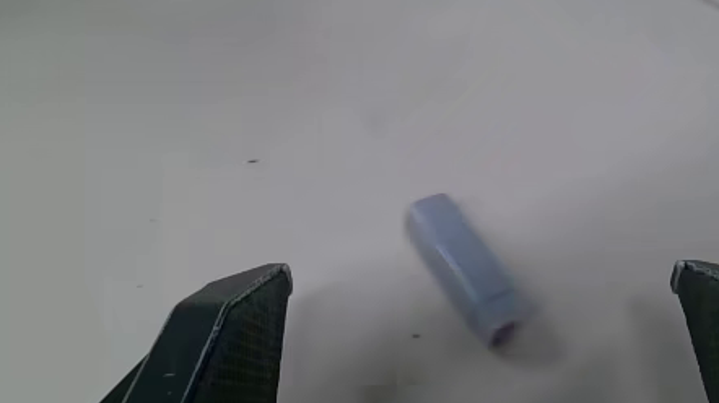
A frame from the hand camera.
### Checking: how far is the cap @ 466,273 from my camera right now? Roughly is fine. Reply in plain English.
The range from the camera to the cap @ 466,273 is 12cm.

